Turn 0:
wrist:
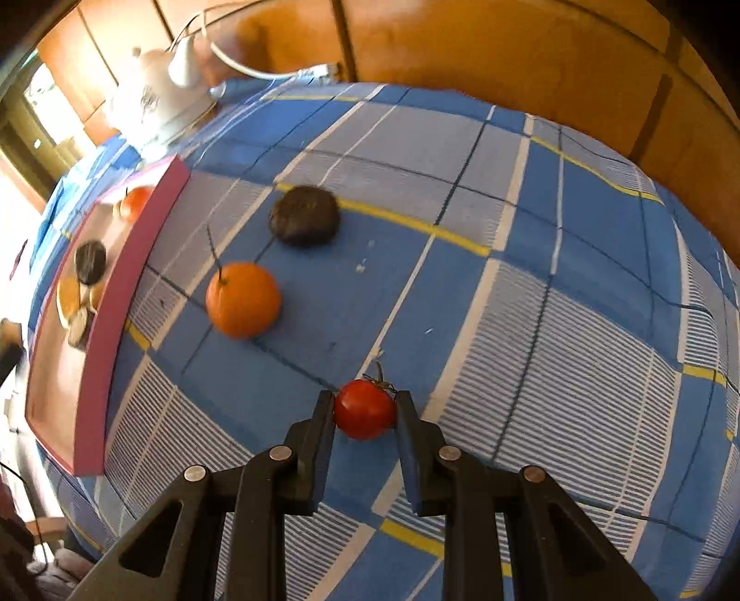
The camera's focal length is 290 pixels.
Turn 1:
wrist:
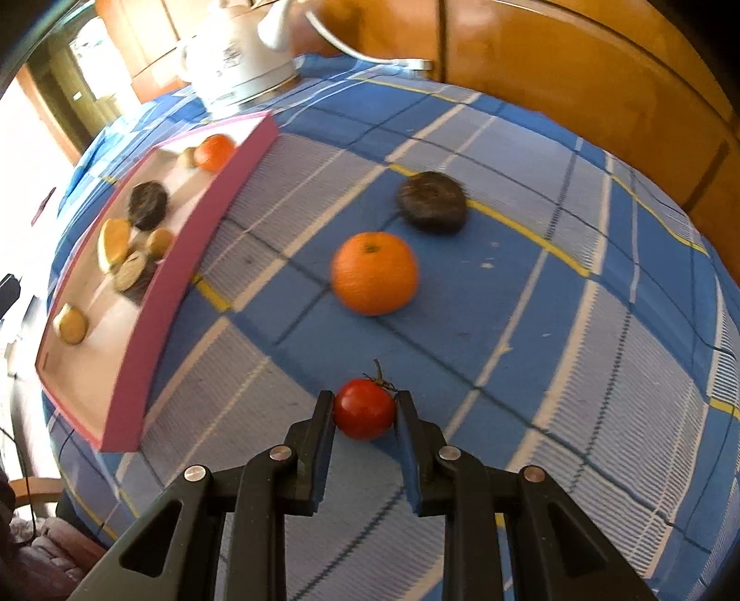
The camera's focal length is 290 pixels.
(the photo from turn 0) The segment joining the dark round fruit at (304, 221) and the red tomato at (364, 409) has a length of 11.0 cm.
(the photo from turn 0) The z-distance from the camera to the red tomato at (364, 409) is 10.7 cm.
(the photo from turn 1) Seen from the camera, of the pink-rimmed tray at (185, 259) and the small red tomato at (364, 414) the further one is the pink-rimmed tray.
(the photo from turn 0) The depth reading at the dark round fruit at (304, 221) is 15.5 cm.
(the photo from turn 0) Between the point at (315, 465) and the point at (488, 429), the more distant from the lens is the point at (488, 429).
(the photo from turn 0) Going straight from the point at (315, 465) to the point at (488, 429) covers 8.5 cm.
